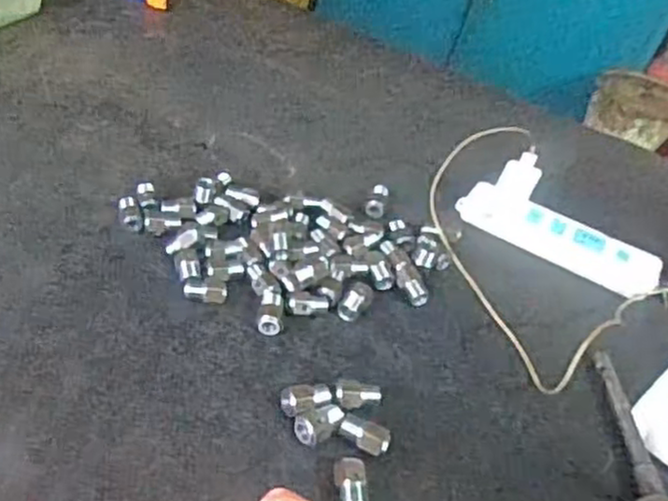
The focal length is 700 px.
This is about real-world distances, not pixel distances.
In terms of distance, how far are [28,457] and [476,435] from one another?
391mm

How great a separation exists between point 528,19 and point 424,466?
7.466 feet

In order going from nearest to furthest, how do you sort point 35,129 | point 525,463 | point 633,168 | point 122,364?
point 122,364 < point 525,463 < point 35,129 < point 633,168

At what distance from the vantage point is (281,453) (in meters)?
0.591

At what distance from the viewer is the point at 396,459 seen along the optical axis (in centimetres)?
61.9

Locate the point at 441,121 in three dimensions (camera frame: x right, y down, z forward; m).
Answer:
(0.148, -0.192, 1.087)

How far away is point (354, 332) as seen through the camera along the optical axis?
0.717 m

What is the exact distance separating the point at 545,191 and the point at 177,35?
709mm

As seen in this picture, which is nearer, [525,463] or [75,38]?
[525,463]

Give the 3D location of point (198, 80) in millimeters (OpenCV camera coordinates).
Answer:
(-200, -251, 1006)

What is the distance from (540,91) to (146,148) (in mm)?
2153

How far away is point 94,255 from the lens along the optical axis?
690 millimetres

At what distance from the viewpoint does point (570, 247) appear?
2.863ft

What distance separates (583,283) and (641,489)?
251mm

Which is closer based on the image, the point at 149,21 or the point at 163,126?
the point at 163,126

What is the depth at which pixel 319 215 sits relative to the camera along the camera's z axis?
2.680ft

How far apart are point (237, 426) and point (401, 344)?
0.200m

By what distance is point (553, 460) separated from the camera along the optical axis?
674mm

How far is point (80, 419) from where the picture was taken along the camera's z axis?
54.9cm

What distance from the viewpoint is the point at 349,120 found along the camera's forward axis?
1.026 metres

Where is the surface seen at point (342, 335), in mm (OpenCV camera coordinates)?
(4, 83, 710)

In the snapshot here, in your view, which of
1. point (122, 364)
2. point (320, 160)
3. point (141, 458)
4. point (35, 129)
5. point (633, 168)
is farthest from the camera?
point (633, 168)

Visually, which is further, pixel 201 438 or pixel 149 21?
pixel 149 21
